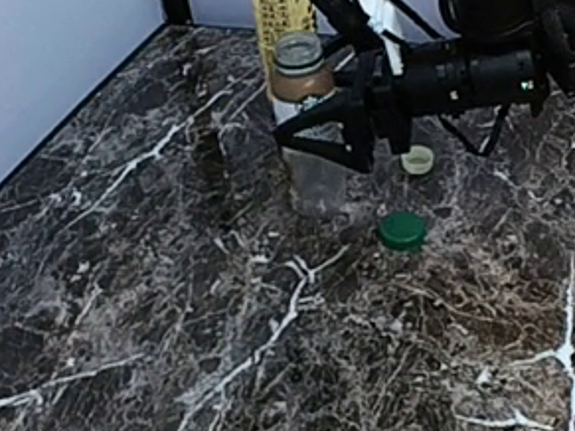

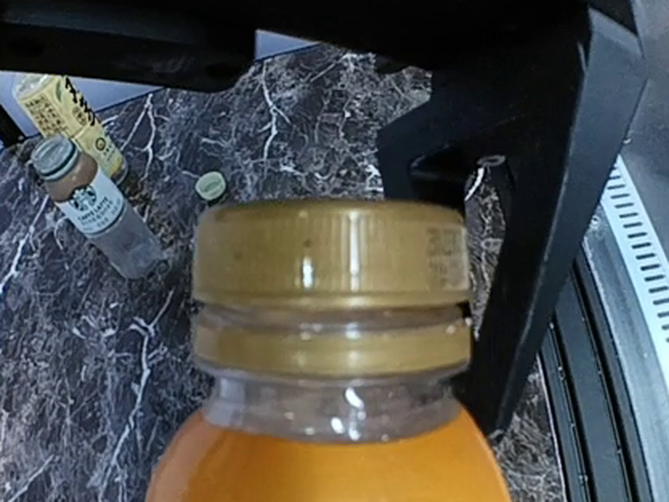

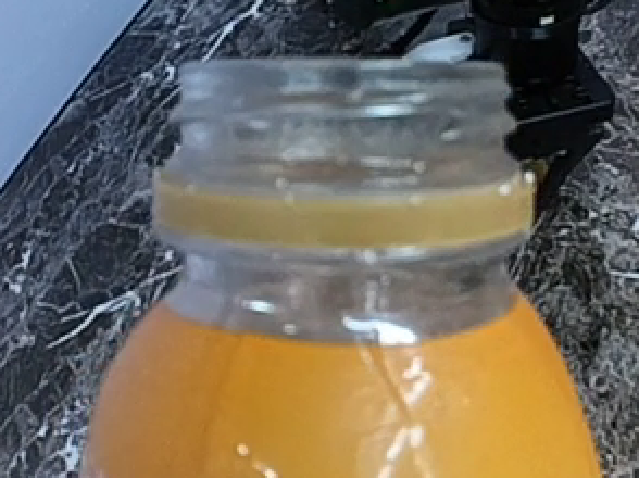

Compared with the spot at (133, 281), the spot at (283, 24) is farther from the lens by 4.9 inches.
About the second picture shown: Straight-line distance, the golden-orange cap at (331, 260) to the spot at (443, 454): 1.1 inches.
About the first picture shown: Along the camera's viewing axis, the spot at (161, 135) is 29.3 inches out.
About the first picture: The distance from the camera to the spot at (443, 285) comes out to 21.3 inches.
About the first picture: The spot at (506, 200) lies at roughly 23.7 inches from the camera.
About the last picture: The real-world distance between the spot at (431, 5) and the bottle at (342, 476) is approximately 11.1 inches.
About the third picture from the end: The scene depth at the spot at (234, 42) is 34.9 inches.
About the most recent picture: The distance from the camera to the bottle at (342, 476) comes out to 2.4 inches.
